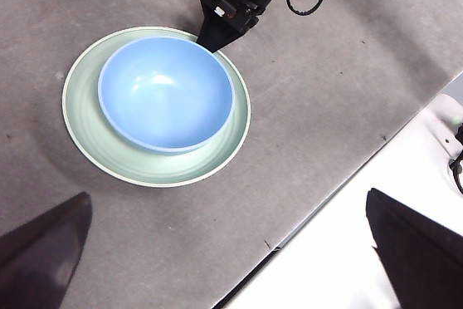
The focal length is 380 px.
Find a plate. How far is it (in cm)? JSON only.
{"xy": [92, 135], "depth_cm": 38.5}
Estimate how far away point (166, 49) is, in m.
0.431
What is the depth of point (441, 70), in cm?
59.2
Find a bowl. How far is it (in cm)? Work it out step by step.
Position in the image: (167, 94)
Edge pixels: (99, 95), (233, 95)
Size in the image = 233 - 99 = 134 px
Real size ≈ 14.1 cm
Distance from the camera = focal length × real size / size in the image = 380 × 14.1 / 134 = 40.0 cm
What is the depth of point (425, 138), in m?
0.511
